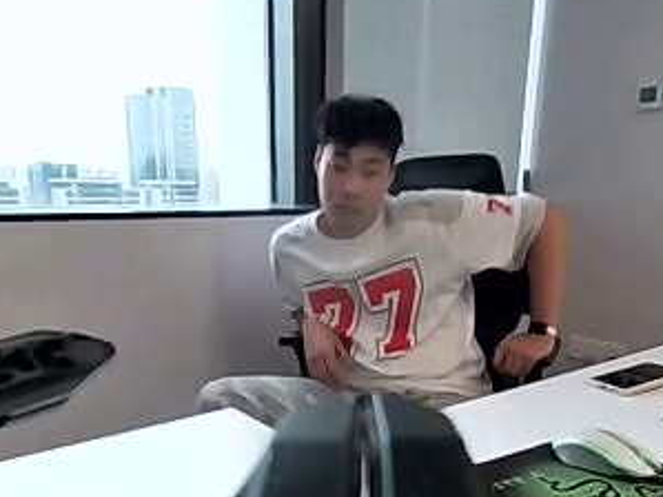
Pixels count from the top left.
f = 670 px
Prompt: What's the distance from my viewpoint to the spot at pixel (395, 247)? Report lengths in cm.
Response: 153.6 cm

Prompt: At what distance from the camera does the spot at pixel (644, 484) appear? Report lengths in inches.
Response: 27.0 in

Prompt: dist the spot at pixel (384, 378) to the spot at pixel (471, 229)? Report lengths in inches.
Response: 15.1 in

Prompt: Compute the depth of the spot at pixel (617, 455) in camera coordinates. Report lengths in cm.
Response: 70.8 cm

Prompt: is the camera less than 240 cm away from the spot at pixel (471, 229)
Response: yes

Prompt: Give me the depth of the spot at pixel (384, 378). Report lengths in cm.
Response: 153.2 cm

